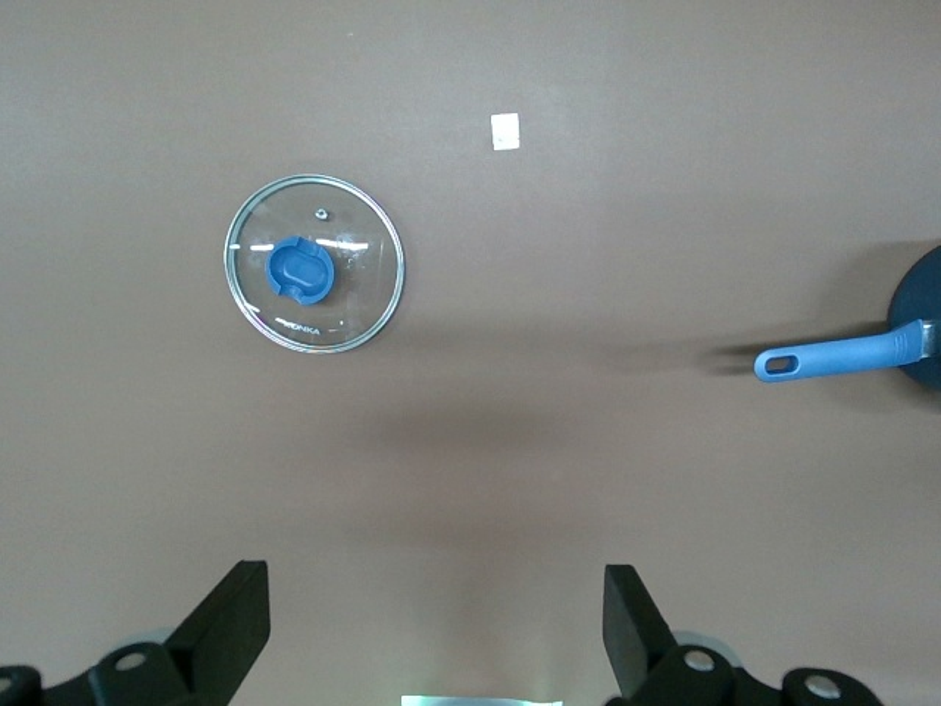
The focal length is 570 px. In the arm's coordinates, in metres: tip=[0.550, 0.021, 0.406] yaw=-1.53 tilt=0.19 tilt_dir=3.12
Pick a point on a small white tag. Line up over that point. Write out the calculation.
Small white tag: pixel (505, 124)
Going straight down, the gripper lands at: (469, 306)
Offset right in the picture ≈ 0.036 m
Offset up in the picture ≈ 0.167 m
Picture right, in the arm's axes = (cos(yaw), sin(yaw)) = (cos(-1.53), sin(-1.53)) = (0.041, -0.999)
Picture up, in the arm's axes = (-sin(yaw), cos(yaw)) = (0.999, 0.041)
Move = offset right × picture right + offset up × picture up = 0.036 × (0.041, -0.999) + 0.167 × (0.999, 0.041) = (0.168, -0.029) m
Target = tip + move = (0.550, 0.021) + (0.168, -0.029) = (0.718, -0.008) m
Length of the move = √(0.168² + (-0.029)²) = 0.170 m
Lined up already (within 0.02 m)? 0.170 ≥ 0.02, so no
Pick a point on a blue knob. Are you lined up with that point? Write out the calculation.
Blue knob: pixel (299, 268)
Going straight down, the gripper lands at: (469, 306)
Offset right in the picture ≈ -0.149 m
Offset up in the picture ≈ 0.045 m
Picture right, in the arm's axes = (cos(yaw), sin(yaw)) = (cos(-1.53), sin(-1.53)) = (0.041, -0.999)
Picture up, in the arm's axes = (-sin(yaw), cos(yaw)) = (0.999, 0.041)
Move = offset right × picture right + offset up × picture up = -0.149 × (0.041, -0.999) + 0.045 × (0.999, 0.041) = (0.039, 0.151) m
Target = tip + move = (0.550, 0.021) + (0.039, 0.151) = (0.589, 0.172) m
Length of the move = √(0.039² + 0.151²) = 0.156 m
Lined up (within 0.02 m)? 0.156 ≥ 0.02, so no
